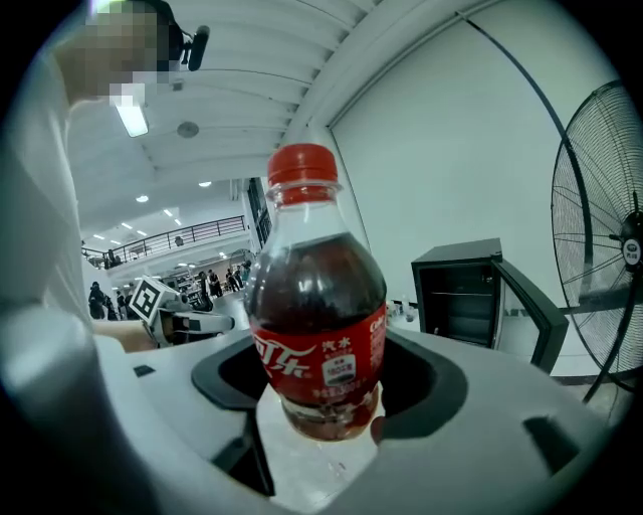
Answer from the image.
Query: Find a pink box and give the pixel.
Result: Pink box not visible
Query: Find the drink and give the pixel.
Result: (319, 331)
